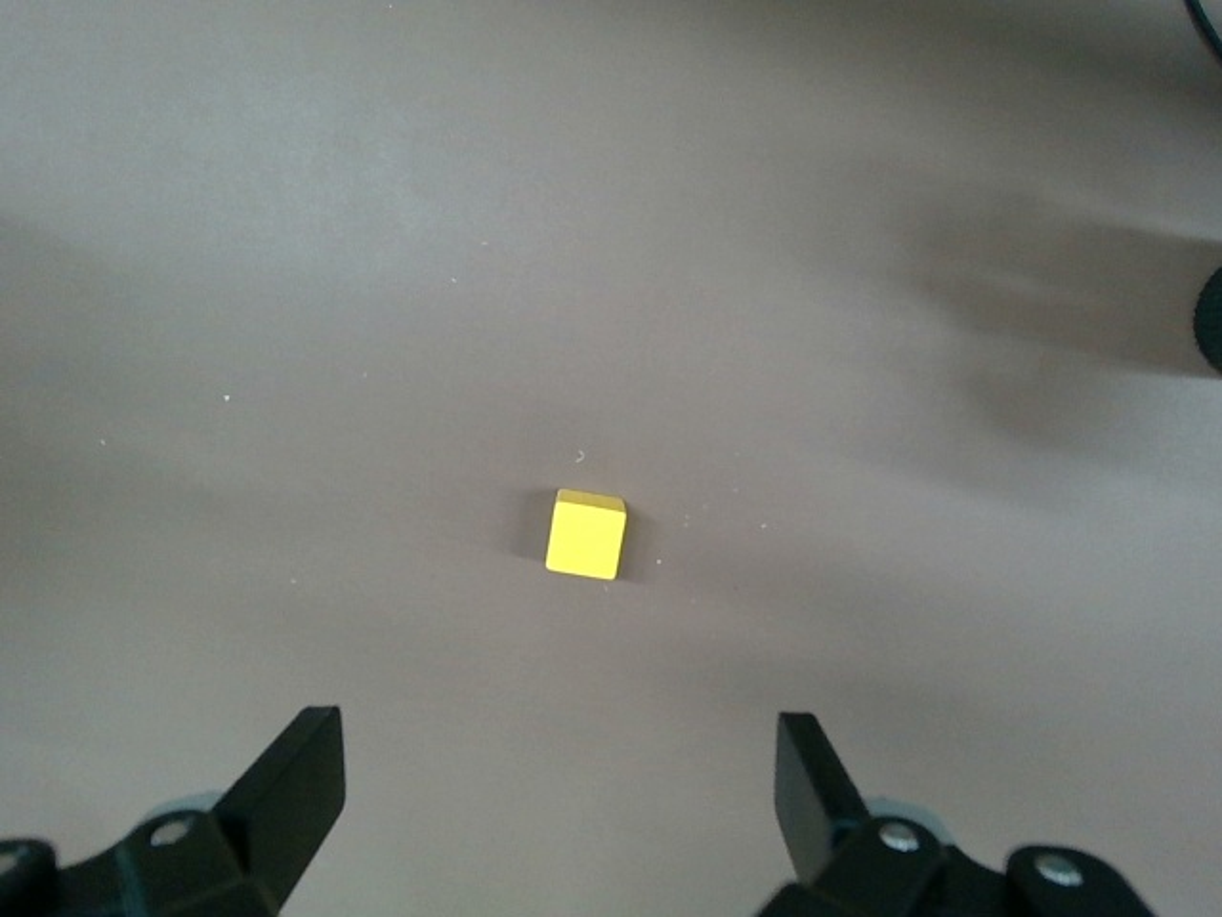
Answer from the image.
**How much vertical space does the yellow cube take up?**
5.4 centimeters

